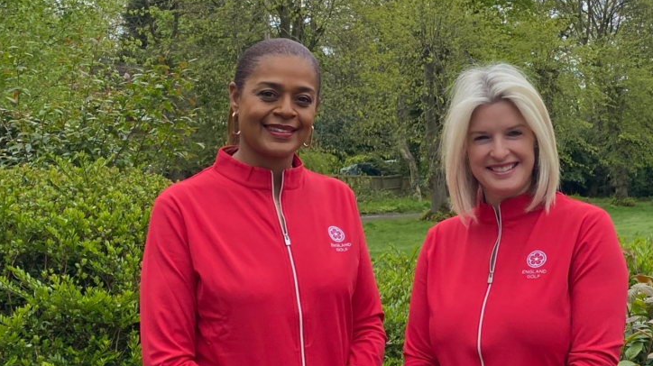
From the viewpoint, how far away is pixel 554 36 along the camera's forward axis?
892 inches

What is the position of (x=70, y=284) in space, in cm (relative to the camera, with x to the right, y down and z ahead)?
(-111, 44, 284)

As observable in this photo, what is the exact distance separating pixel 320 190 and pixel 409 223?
763 inches

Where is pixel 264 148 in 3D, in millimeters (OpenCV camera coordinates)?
(-188, -106, 1985)

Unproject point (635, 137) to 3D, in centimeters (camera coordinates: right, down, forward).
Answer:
(1407, -208, 2925)

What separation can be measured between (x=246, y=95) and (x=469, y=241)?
34.2 inches

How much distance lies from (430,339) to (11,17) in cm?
1218

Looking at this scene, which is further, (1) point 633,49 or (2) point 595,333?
(1) point 633,49

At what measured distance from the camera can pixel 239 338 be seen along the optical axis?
6.00 ft

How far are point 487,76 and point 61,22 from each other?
1260 centimetres

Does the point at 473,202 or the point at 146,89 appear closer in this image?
the point at 473,202

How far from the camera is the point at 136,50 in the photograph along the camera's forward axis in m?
22.1

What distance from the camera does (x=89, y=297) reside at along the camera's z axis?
2.75m

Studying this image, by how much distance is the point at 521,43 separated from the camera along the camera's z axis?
70.9 feet

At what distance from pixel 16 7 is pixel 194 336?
12.0 metres

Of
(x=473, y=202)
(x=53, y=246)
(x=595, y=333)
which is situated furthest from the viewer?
(x=53, y=246)

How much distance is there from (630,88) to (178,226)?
3125 cm

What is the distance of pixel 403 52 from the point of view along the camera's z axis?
19072mm

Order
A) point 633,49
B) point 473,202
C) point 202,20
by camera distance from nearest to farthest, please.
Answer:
point 473,202
point 202,20
point 633,49

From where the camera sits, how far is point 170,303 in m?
1.78

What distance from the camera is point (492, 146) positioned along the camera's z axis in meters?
2.08

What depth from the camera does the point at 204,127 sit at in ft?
68.1

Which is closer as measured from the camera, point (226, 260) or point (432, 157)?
point (226, 260)
